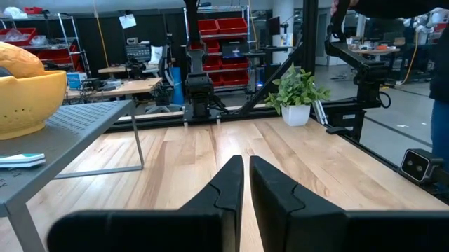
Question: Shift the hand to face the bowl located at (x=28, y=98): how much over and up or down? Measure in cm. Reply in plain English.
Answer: 23.6 cm to the left and 0.0 cm up in the gripper frame.

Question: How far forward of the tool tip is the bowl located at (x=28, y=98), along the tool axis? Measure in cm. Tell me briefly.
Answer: About 15.5 cm, forward only.

